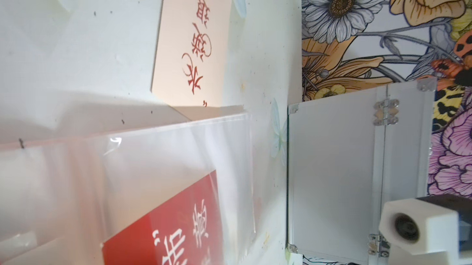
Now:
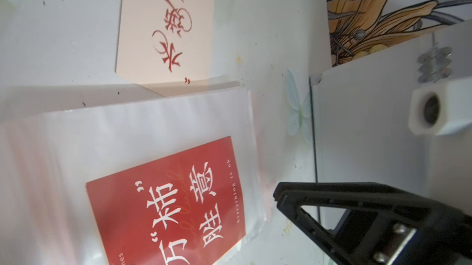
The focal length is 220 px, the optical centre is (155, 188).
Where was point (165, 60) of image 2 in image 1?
[190, 82]
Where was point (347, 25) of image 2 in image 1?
[315, 64]
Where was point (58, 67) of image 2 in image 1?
[104, 82]
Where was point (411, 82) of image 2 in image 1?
[367, 126]
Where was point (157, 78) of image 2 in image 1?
[182, 100]
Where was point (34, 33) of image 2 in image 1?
[84, 44]
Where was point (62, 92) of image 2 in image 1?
[106, 109]
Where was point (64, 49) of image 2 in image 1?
[110, 64]
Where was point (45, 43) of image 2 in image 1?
[93, 56]
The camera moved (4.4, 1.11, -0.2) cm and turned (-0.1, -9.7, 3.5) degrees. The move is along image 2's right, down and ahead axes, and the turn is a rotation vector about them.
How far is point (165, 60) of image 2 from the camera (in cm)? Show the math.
Match in image 1: (190, 82)
Lens distortion: small, but non-square pixels can throw off triangulation
Estimated depth ≈ 17.0 cm
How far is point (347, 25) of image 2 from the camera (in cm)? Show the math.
Match in image 1: (315, 64)
Lens distortion: small, but non-square pixels can throw off triangulation
Estimated depth ≈ 41.4 cm
